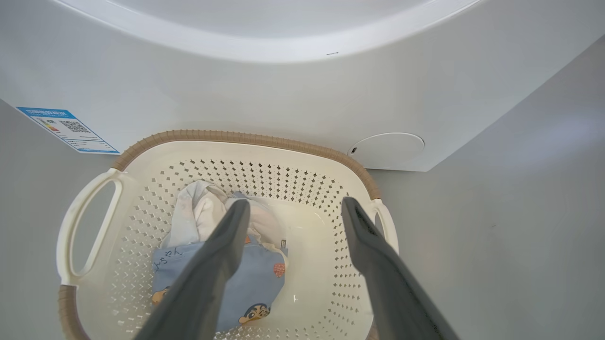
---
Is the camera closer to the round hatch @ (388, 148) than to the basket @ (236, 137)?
Nope.
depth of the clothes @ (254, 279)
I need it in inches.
~10.8 inches.
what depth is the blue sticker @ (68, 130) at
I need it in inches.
~11.0 inches.
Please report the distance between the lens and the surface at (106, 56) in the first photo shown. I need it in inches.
~7.3 inches.
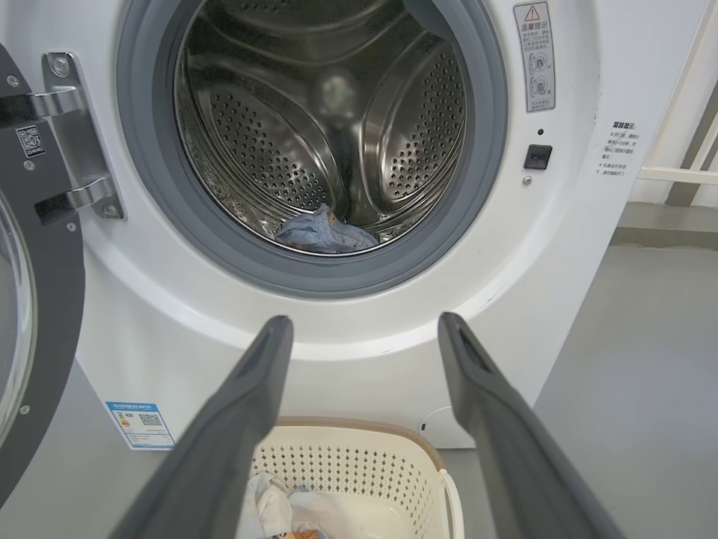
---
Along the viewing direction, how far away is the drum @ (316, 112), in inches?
~24.8 inches.
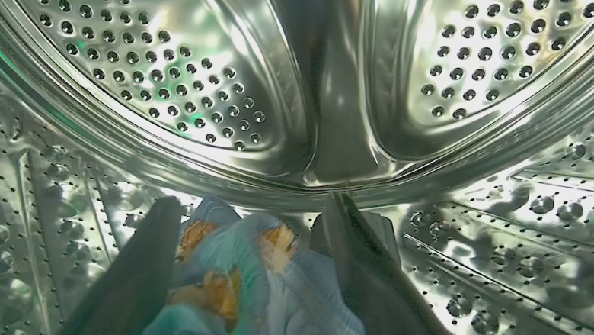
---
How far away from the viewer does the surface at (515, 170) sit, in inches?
~11.4 inches.
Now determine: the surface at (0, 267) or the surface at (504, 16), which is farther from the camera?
The surface at (504, 16).
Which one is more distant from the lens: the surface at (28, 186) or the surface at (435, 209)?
The surface at (435, 209).
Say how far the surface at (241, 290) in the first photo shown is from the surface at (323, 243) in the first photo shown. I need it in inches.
~5.3 inches.
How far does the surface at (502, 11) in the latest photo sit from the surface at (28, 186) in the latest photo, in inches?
~13.4 inches.
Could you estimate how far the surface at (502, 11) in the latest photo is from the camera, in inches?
~9.8 inches.
